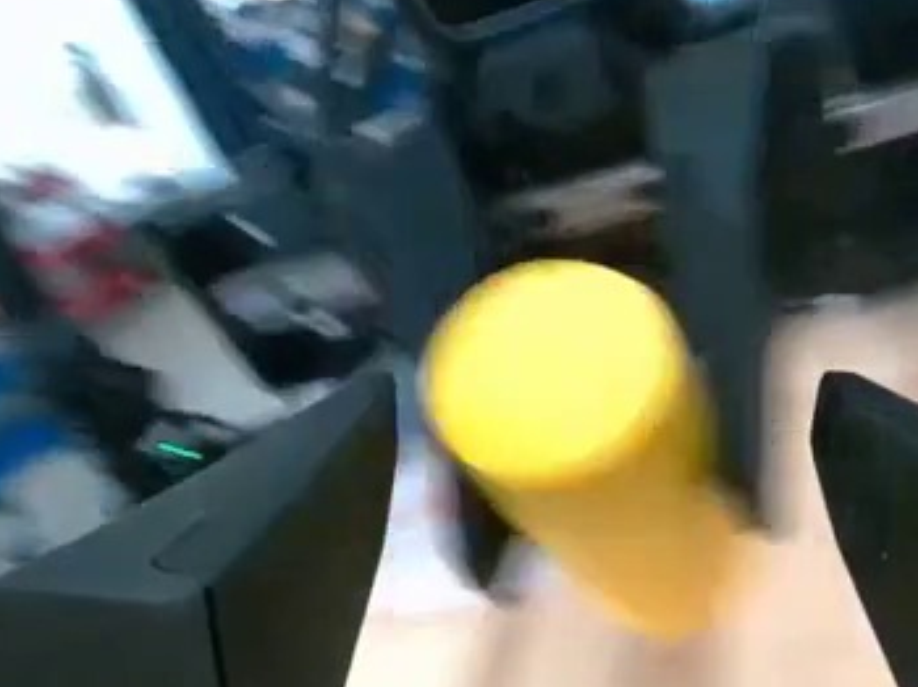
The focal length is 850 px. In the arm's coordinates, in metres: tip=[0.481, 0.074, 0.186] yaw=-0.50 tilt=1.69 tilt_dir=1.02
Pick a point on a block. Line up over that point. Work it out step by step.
Block: pixel (573, 428)
Spot straight below the gripper: (613, 415)
Error right in the picture ~ -0.004 m
Error up in the picture ~ -0.012 m
Picture right, in the arm's axes = (cos(yaw), sin(yaw)) = (cos(-0.50), sin(-0.50)) = (0.878, -0.479)
Picture up, in the arm's axes = (-sin(yaw), cos(yaw)) = (0.479, 0.878)
Move = error right * picture right + error up * picture up = -0.004 * (0.878, -0.479) + (-0.012) * (0.479, 0.878) = (-0.009, -0.009) m
Goal = tip + move = (0.481, 0.074) + (-0.009, -0.009) = (0.472, 0.065) m
Length of the move = sqrt((-0.009)**2 + (-0.009)**2) = 0.013 m
Already lined up (within 0.02 m)? 0.013 < 0.02, so yes
